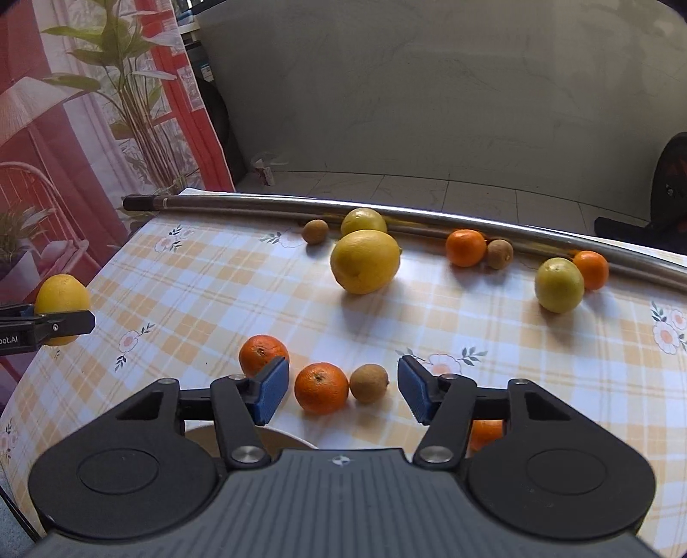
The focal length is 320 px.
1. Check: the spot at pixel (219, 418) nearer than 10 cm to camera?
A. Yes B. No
A. Yes
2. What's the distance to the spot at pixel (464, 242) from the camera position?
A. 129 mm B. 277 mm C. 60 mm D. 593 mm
B. 277 mm
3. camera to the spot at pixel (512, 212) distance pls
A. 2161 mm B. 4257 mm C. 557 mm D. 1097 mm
D. 1097 mm
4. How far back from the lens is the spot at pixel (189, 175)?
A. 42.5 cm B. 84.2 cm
B. 84.2 cm
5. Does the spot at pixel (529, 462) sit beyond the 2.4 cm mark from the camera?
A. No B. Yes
B. Yes
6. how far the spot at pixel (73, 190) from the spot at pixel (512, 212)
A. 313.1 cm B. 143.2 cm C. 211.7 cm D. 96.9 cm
B. 143.2 cm
